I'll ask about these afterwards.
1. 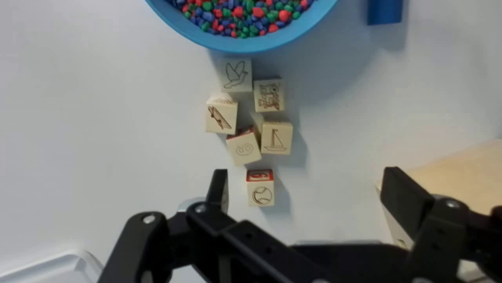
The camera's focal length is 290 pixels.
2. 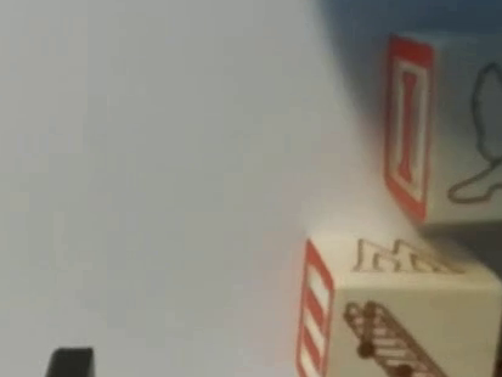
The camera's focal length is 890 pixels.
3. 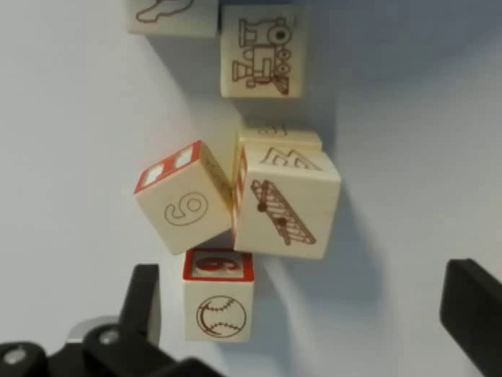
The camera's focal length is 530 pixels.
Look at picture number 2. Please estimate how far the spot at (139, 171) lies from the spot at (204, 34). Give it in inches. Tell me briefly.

They're about 1 in apart.

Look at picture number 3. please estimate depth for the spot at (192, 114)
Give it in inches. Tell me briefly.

Depth: 9 in.

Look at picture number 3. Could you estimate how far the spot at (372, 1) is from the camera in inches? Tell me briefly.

Maybe 8 in.

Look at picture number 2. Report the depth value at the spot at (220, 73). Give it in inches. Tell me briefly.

Approximately 7 in.

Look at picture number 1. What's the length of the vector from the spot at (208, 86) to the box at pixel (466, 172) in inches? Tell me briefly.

Estimated: 12 in.

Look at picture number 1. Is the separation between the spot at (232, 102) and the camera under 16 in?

Yes

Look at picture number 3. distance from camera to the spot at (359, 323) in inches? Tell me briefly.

The spot at (359, 323) sits about 10 in away.

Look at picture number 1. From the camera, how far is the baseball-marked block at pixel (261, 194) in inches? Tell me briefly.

That's 12 in.

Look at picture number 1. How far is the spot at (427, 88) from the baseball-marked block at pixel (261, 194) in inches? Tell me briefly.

Approximately 8 in.

